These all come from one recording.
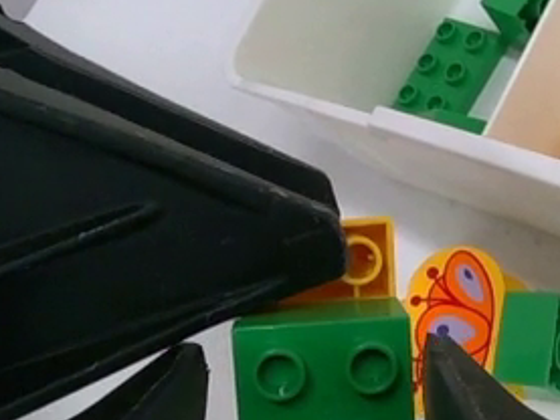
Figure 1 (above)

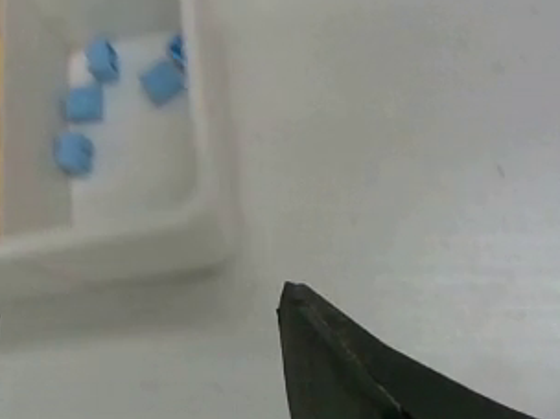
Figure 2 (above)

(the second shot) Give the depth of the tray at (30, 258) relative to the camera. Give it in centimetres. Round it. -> 24 centimeters
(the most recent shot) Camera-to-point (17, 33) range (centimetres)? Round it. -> 30 centimeters
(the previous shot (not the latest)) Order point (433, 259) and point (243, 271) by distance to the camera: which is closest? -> point (243, 271)
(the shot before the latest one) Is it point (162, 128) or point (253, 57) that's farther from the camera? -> point (253, 57)
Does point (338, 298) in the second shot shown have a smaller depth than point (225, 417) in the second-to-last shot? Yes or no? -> yes
